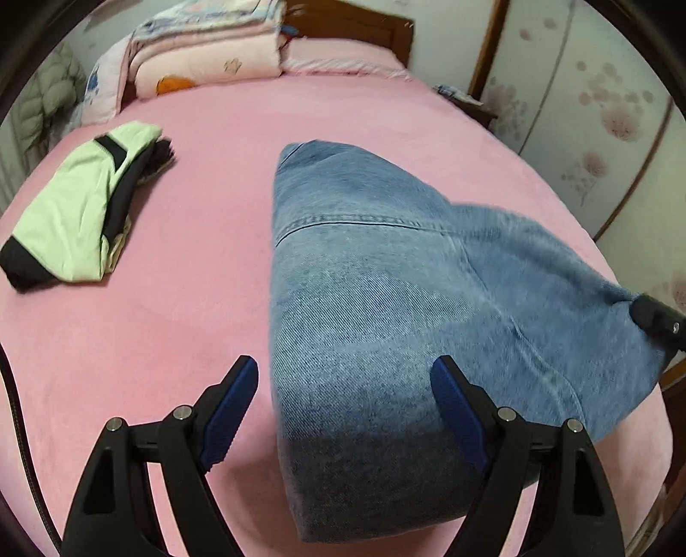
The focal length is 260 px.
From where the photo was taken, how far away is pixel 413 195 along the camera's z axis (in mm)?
213

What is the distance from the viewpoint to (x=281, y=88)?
25.57 inches

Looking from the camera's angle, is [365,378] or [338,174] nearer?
[365,378]

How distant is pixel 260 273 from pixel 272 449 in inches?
5.38

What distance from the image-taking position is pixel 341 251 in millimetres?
157

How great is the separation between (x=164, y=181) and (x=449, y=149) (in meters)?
0.53

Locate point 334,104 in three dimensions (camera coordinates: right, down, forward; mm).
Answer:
(-17, -474, 556)

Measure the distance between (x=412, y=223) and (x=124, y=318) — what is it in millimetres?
248

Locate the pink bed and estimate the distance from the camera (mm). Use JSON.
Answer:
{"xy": [193, 321], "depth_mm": 177}

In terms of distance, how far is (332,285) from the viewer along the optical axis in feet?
0.47

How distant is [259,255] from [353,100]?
2.067ft

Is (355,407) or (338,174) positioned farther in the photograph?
(338,174)

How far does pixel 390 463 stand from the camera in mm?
95

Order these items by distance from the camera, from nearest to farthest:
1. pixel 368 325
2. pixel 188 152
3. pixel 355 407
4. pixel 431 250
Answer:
pixel 355 407
pixel 368 325
pixel 431 250
pixel 188 152

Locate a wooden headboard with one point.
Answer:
(365, 21)

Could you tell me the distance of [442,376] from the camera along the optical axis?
9.9 cm

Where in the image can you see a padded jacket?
[46, 99]

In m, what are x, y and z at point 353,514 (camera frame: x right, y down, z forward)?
(0.006, 0.099, 0.086)

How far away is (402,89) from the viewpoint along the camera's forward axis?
83.4cm

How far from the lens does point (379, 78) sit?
36.95 inches
